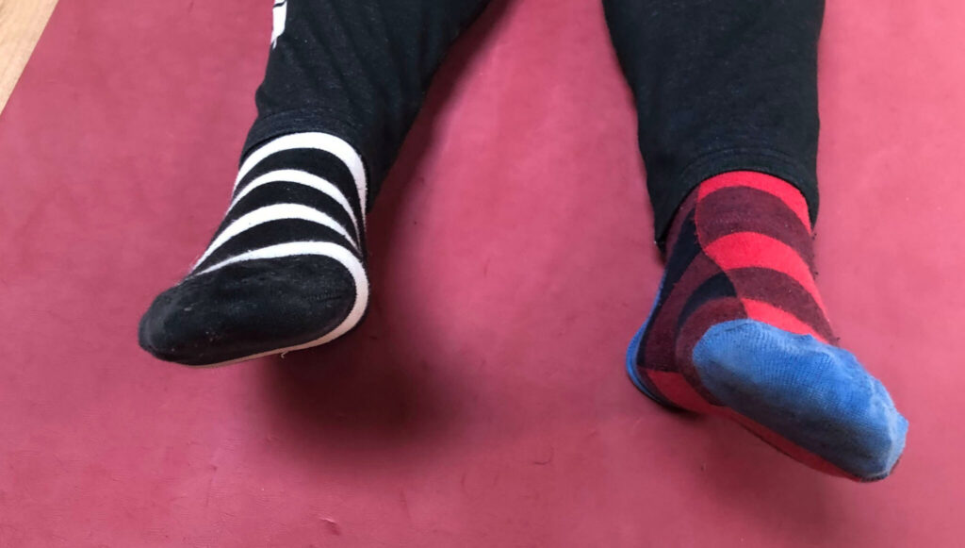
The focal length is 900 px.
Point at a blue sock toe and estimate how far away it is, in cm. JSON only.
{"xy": [803, 393], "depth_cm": 33.1}
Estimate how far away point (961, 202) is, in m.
0.504
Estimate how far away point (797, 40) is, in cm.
46.3
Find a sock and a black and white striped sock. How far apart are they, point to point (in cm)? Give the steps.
Sock: at (760, 331), depth ≈ 35.1 cm
Black and white striped sock: at (273, 260), depth ≈ 36.6 cm
Difference in the image plane ≈ 19.6 cm
Depth difference = 36.6 - 35.1 = 1.5 cm
Distance = sqrt(difference in the image plane^2 + depth difference^2) = sqrt(19.6^2 + 1.5^2) = 19.7 cm
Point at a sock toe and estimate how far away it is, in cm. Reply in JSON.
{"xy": [247, 309], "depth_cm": 34.2}
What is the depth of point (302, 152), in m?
0.417
